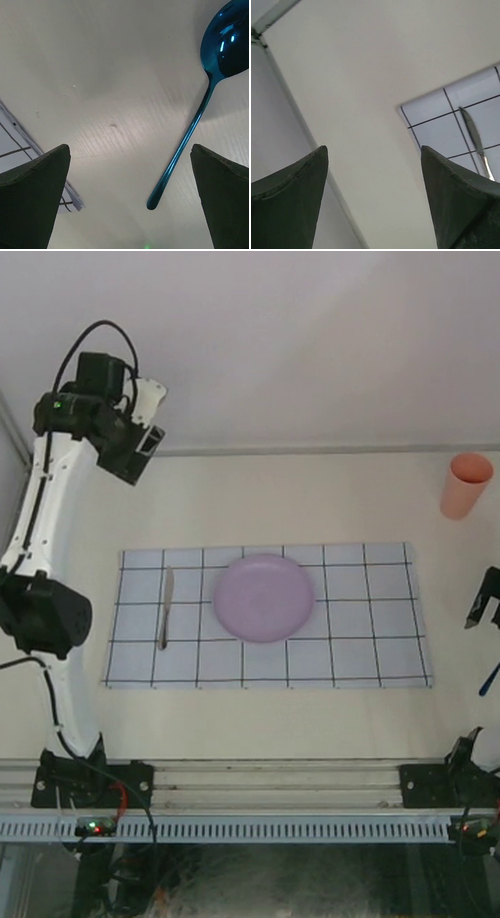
The shiny blue spoon at pixel 245,33 has a depth from the camera of 10 cm.
In the left-right direction, the shiny blue spoon at pixel 245,33 is displaced from the claw by 6 cm right.
